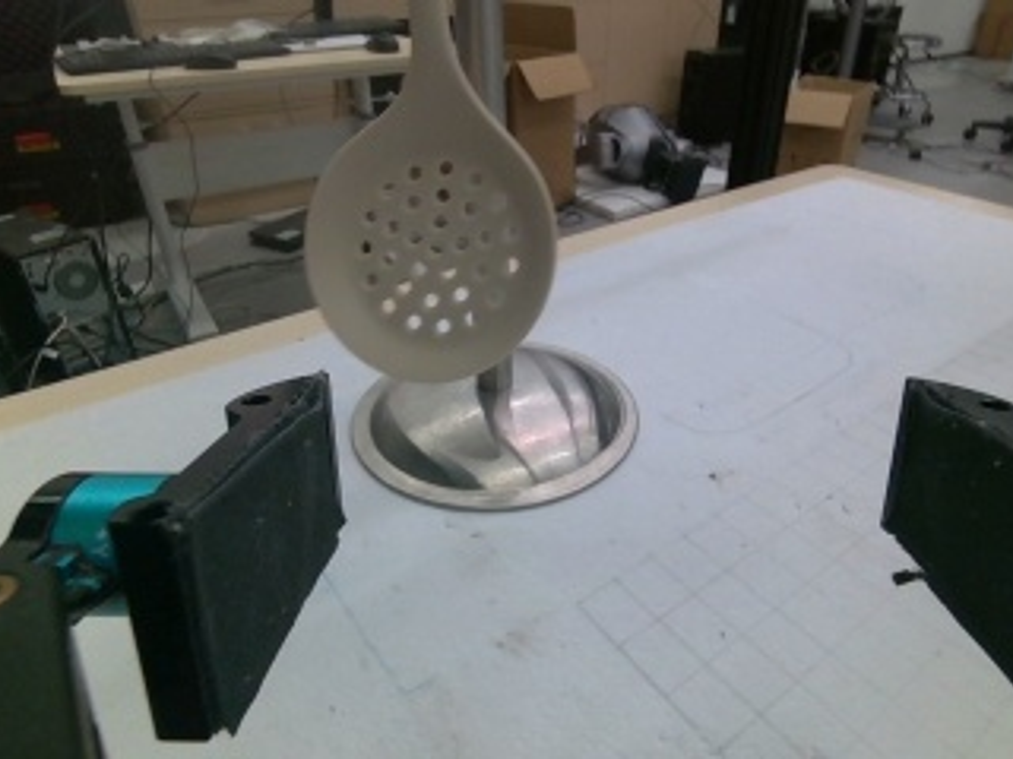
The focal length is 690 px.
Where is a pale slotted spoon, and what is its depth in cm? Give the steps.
Pixel: (428, 219)
Opposite edges: (342, 151), (553, 258)
Size in the image = sqrt((553 - 342)^2 + (258 - 151)^2) = 237 px
Physical size: about 8.6 cm
Distance = focal length * physical size / size in the image = 690 * 8.6 / 237 = 25.0 cm
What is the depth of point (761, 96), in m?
1.461
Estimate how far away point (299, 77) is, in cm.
138.9
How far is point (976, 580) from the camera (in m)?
0.079
